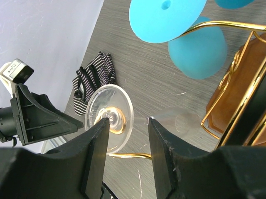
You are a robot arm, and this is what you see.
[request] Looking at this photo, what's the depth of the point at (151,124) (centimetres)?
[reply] 12.6 cm
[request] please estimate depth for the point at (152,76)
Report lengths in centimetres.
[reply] 46.2 cm
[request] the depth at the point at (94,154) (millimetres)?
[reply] 87 mm
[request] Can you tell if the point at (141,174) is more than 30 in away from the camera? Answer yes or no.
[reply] no
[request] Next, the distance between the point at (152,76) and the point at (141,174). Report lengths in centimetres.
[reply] 28.0 cm
